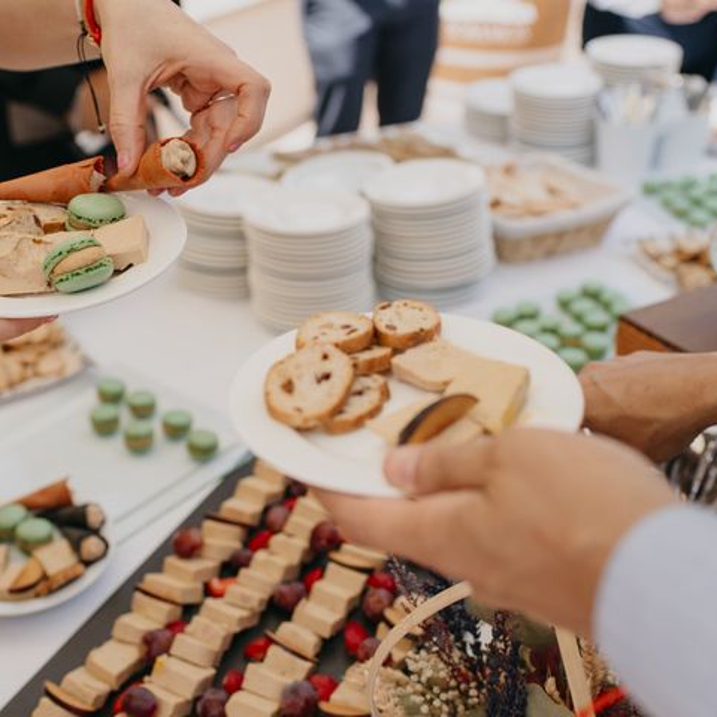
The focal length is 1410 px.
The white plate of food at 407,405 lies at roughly 0.778 m from the camera.
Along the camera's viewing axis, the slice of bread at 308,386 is 0.774 m out.
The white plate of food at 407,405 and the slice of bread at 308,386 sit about 0.055 m from each other.
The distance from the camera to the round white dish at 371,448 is 0.755 m.
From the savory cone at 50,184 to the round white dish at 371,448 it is 0.326 m.
